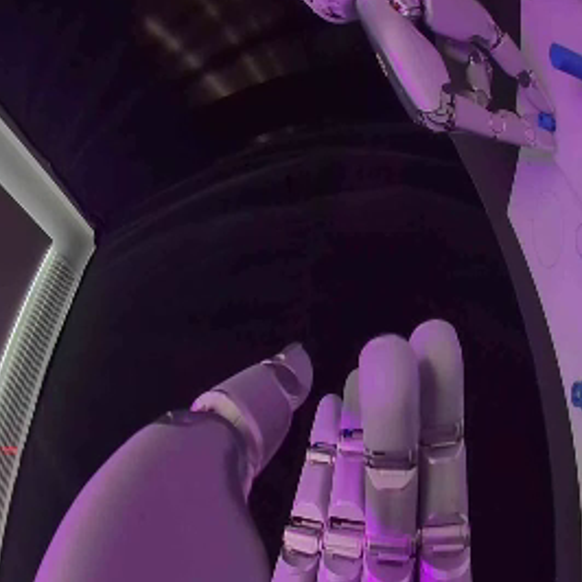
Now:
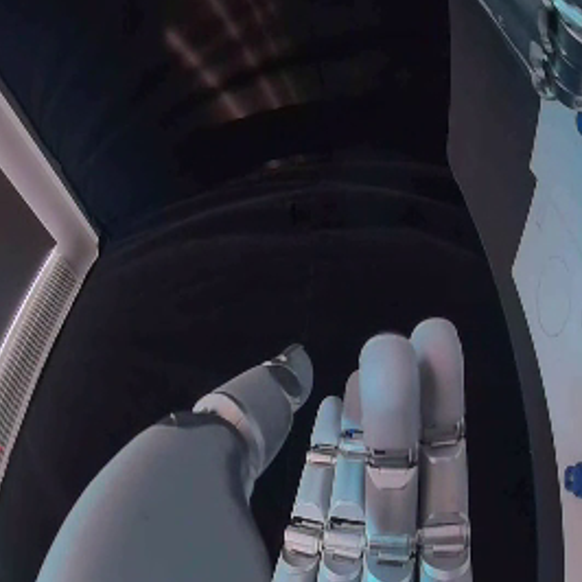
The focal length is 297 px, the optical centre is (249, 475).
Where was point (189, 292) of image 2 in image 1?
[189, 271]
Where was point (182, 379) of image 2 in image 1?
[187, 361]
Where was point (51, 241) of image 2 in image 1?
[47, 240]
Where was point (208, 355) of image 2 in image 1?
[214, 329]
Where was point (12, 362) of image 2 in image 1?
[17, 363]
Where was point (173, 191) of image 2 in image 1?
[166, 176]
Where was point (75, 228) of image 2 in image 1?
[70, 224]
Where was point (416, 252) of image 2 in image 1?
[413, 209]
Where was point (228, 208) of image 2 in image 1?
[222, 186]
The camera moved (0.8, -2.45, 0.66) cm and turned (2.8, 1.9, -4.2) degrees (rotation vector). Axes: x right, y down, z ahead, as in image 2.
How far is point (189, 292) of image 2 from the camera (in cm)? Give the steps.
Same point in image 1: (189, 271)
Lens distortion: too large to triangulate
Depth by eye ≈ 78.3 cm
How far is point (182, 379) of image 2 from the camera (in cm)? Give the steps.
Same point in image 1: (187, 361)
Lens distortion: too large to triangulate
Depth by eye ≈ 69.7 cm
